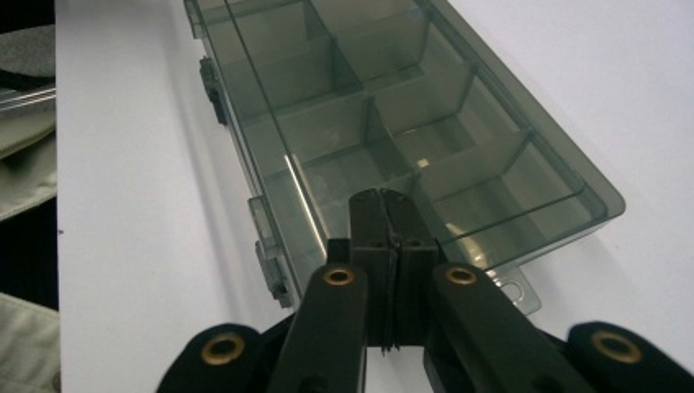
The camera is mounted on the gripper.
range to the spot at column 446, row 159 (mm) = 156
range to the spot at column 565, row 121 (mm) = 219
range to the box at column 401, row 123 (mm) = 204
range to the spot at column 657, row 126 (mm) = 217
